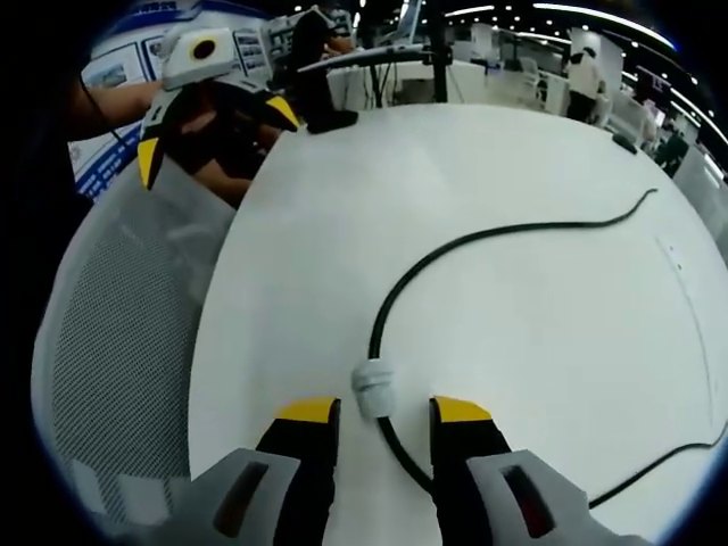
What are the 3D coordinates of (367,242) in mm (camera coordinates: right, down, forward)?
(-5, -34, 203)

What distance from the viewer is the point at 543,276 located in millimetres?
160

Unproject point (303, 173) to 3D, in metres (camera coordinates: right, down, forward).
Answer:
(-0.098, -0.150, 0.296)

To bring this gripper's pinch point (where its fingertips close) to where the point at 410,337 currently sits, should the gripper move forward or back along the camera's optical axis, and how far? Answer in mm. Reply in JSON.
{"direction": "forward", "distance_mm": 27}

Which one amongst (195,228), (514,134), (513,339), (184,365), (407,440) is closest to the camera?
(407,440)

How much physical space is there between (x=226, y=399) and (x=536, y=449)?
0.21 m

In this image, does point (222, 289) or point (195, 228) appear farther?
point (195, 228)

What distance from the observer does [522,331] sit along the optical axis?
14.0 centimetres

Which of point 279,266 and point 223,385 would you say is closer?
point 223,385

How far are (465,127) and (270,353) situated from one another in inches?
16.85

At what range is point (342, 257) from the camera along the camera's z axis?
198 mm

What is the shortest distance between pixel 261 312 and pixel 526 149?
0.41 metres

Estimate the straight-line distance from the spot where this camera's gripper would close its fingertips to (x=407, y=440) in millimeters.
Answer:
34

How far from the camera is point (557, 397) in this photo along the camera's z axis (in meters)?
0.11

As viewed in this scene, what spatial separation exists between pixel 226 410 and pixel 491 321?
0.20 metres

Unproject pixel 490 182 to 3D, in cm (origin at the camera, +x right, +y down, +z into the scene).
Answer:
(13.1, -11.3, 23.3)

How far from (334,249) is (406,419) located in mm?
145

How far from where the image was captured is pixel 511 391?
12.0cm

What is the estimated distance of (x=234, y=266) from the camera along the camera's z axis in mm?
214

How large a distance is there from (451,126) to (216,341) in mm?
445

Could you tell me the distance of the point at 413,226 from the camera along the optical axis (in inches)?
8.14

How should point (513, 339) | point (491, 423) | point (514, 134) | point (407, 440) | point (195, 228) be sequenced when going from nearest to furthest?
point (491, 423) → point (407, 440) → point (513, 339) → point (195, 228) → point (514, 134)

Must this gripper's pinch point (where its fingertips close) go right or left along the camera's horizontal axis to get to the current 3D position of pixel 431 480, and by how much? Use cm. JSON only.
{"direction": "right", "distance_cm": 2.8}

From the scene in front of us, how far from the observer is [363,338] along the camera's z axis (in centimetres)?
15.6

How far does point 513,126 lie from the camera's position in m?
0.33

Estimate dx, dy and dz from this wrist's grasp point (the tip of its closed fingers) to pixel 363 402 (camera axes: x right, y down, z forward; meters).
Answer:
(-0.010, 0.008, 0.003)

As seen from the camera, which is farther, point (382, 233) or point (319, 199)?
point (319, 199)
